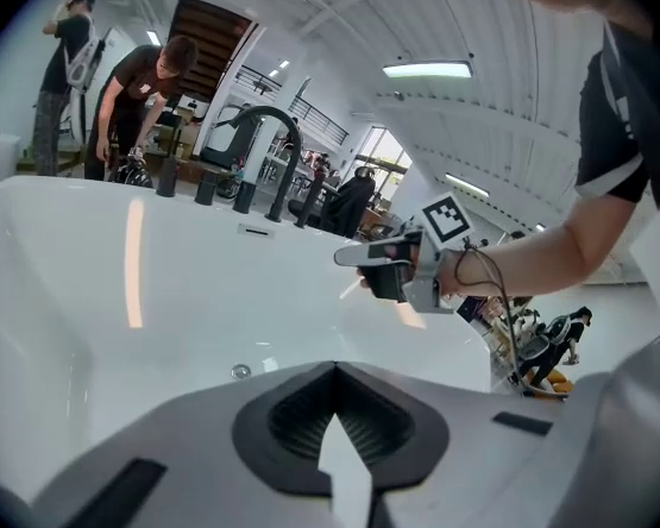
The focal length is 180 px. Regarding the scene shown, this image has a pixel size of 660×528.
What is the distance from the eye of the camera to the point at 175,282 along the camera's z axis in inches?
15.22

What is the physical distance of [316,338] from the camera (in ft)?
2.538

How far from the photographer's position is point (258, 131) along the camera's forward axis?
248.8cm

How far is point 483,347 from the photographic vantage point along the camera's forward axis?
1.617 feet

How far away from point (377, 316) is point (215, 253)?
2.326 feet

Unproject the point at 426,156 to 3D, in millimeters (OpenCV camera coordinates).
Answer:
(2385, -2735, 3854)

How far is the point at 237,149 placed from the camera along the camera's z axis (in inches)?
95.85

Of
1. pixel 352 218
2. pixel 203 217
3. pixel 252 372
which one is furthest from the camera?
pixel 352 218

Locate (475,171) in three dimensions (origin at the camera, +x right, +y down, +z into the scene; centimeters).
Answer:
(309.2, -203.8, 303.0)

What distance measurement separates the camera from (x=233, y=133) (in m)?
2.283

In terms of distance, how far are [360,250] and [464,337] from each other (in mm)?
654

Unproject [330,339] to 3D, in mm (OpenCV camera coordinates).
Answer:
(-1, 358, 808)

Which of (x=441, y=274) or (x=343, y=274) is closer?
(x=441, y=274)

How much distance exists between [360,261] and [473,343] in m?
0.651

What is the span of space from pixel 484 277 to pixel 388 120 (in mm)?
4265

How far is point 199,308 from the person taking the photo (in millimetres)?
450

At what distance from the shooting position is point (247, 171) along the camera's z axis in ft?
7.873

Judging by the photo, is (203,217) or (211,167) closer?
(203,217)

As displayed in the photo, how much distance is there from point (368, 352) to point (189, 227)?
2.744 feet

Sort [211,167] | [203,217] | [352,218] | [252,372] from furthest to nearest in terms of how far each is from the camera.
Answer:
[211,167] > [352,218] > [252,372] > [203,217]

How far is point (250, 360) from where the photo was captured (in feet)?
1.848

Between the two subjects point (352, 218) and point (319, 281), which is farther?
point (352, 218)

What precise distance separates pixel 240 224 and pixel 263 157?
2534 mm
